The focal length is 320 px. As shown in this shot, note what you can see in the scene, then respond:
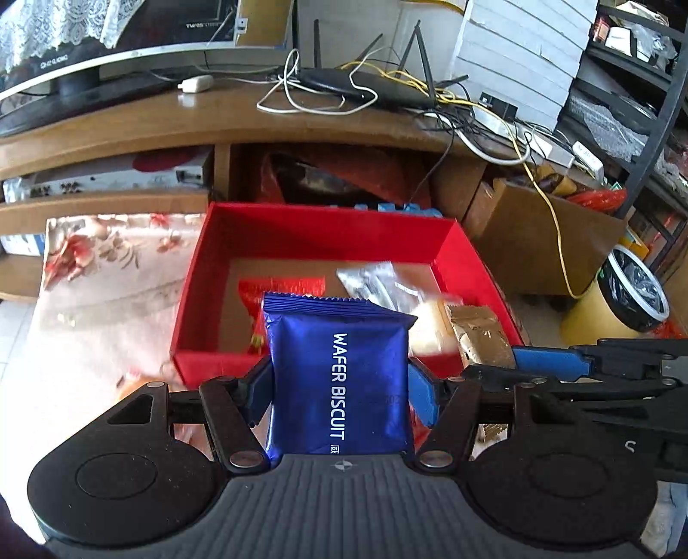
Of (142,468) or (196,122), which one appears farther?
(196,122)

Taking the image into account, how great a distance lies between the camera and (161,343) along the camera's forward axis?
262 millimetres

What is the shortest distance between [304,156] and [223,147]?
0.133m

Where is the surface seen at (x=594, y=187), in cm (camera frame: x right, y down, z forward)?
(54.6, -22.3, 51.8)

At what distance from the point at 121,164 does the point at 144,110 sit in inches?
3.47

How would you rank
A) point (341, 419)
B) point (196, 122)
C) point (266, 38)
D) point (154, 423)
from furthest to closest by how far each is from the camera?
point (266, 38)
point (196, 122)
point (341, 419)
point (154, 423)

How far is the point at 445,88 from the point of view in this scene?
1.911 ft

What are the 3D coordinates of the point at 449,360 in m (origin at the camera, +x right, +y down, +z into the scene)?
(0.082, 0.055, 0.234)

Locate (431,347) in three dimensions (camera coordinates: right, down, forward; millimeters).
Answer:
(76, 50, 269)

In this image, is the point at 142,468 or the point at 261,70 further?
the point at 261,70

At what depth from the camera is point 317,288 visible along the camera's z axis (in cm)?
29.2

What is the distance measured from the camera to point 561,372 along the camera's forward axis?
15.6cm

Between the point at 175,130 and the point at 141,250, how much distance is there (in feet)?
0.490

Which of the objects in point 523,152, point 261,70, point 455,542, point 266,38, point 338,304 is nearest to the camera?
point 455,542

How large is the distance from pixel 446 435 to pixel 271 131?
0.356m

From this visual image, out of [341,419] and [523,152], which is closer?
[341,419]

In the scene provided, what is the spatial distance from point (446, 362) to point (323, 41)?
2.307 feet

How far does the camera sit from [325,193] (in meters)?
0.518

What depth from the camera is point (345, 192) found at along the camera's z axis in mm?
516

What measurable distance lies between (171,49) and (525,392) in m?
0.622

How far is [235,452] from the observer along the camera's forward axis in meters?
0.060

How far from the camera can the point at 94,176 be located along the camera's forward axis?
13.07 inches

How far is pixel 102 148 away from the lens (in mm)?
266
